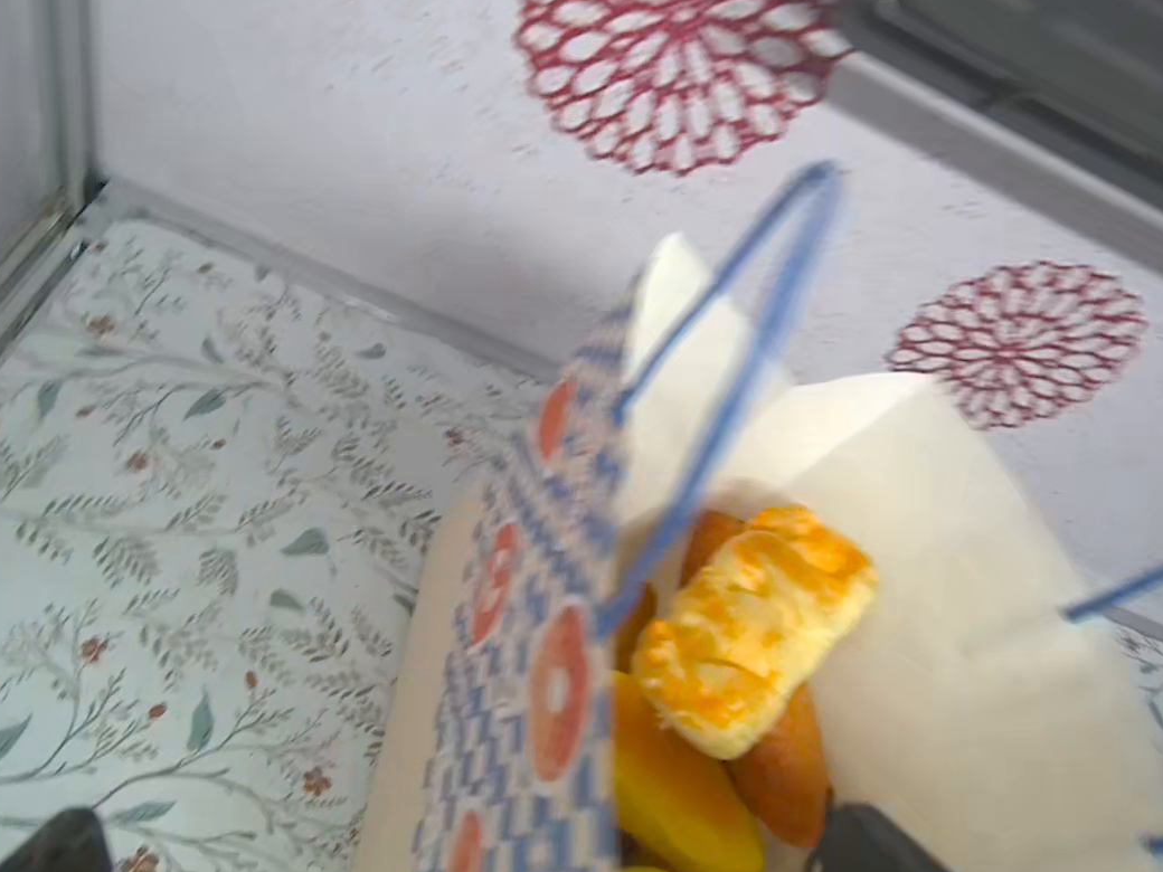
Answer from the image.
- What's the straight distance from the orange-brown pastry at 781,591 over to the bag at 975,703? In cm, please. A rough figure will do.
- Approx. 9 cm.
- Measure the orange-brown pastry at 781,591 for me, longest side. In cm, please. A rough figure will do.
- Approx. 10 cm.
